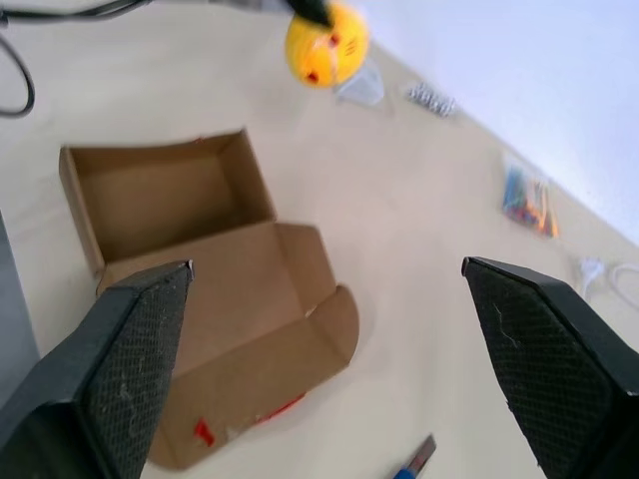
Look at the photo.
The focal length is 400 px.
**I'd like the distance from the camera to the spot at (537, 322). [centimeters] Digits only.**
7.1

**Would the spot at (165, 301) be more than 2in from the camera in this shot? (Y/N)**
Y

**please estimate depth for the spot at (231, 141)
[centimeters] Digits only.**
37.3

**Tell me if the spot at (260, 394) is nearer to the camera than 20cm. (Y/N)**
N

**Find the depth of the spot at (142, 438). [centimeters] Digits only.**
7.1

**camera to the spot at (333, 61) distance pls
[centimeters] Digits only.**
28.5

